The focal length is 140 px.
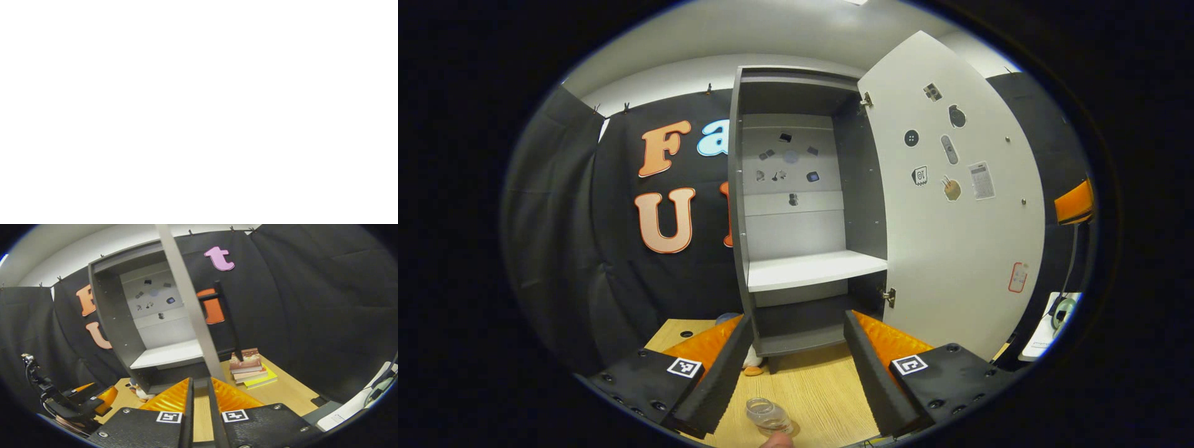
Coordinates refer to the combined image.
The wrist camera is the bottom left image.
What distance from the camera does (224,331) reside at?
3.246 ft

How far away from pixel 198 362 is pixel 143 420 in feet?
3.106

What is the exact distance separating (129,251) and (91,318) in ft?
2.128

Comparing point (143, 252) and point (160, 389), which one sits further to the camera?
point (160, 389)

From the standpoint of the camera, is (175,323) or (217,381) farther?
(175,323)

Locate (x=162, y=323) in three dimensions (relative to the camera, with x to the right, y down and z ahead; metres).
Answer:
(-0.240, -0.086, 0.873)

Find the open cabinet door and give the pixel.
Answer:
(186, 293)

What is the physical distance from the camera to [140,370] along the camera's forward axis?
0.728 metres

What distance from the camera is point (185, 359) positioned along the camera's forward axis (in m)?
0.617

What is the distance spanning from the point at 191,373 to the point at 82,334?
872 millimetres

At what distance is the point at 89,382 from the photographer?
2.609ft

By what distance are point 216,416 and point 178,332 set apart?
856 mm

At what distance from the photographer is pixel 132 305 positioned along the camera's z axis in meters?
0.786

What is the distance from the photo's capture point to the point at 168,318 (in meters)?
0.870

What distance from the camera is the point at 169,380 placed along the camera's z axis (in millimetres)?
806

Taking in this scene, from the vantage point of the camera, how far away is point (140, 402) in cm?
69.4

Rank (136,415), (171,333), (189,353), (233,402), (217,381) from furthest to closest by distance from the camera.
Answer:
(171,333)
(189,353)
(217,381)
(233,402)
(136,415)

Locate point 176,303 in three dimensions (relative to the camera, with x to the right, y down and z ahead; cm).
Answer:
(-14.0, -23.6, 85.0)
